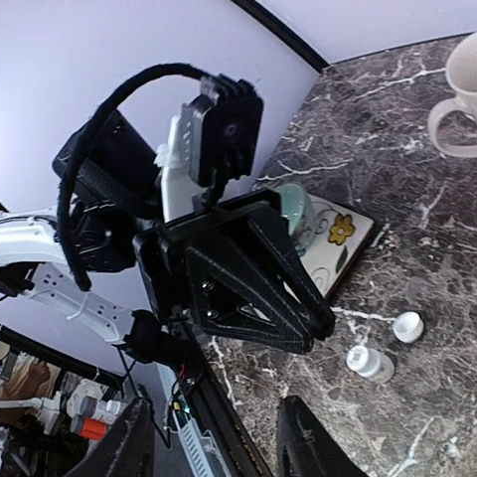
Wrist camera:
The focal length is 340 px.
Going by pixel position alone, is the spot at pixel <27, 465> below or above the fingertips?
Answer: below
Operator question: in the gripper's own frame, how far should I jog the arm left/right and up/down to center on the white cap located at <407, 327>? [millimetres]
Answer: 193 mm to the right, 120 mm down
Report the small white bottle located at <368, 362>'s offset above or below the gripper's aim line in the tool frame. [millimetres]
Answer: 136 mm down
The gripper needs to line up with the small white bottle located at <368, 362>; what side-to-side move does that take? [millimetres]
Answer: 141 mm to the right
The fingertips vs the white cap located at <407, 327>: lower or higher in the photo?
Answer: lower
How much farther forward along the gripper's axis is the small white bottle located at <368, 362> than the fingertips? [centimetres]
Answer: 14.2 cm
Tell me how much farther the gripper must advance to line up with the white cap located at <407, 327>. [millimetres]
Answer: 168 mm
